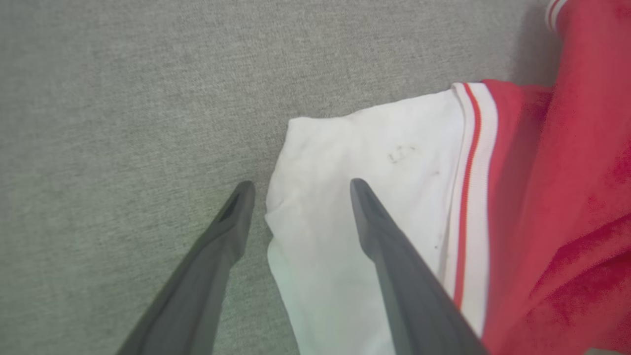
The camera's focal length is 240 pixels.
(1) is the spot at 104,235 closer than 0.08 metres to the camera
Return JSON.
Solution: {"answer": false}
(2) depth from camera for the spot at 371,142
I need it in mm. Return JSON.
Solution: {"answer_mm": 128}
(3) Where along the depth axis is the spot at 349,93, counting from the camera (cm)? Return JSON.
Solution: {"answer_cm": 13.1}
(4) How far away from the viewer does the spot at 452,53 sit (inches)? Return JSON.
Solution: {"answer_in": 5.7}
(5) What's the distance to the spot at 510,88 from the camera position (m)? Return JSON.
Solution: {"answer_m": 0.139}
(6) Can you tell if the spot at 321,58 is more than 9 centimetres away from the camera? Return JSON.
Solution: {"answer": true}
